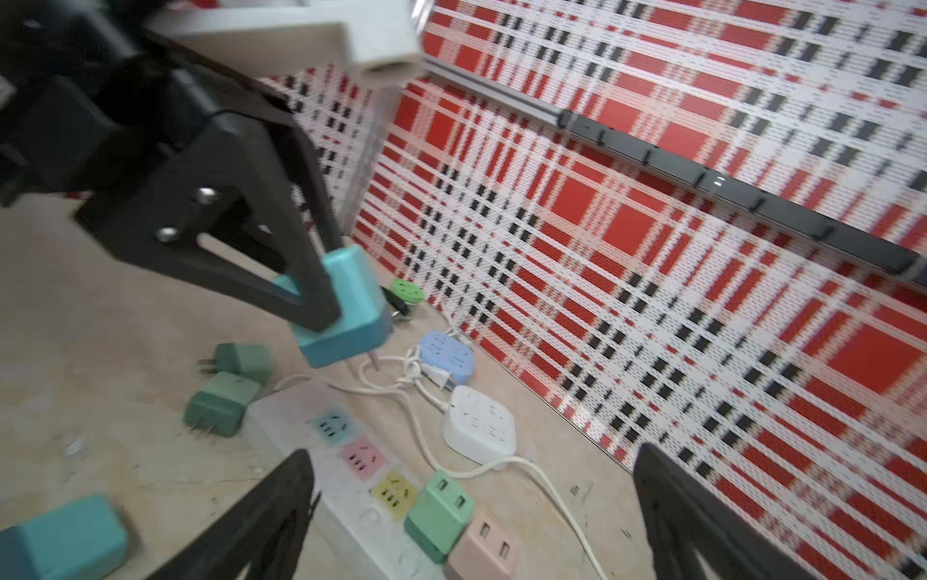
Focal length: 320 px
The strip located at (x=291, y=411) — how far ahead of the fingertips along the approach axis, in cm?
Roughly 16.1 centimetres
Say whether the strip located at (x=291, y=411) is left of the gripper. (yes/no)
Yes
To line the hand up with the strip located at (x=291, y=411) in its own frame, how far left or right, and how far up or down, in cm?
Left: 16.4 centimetres, down: 15.0 centimetres
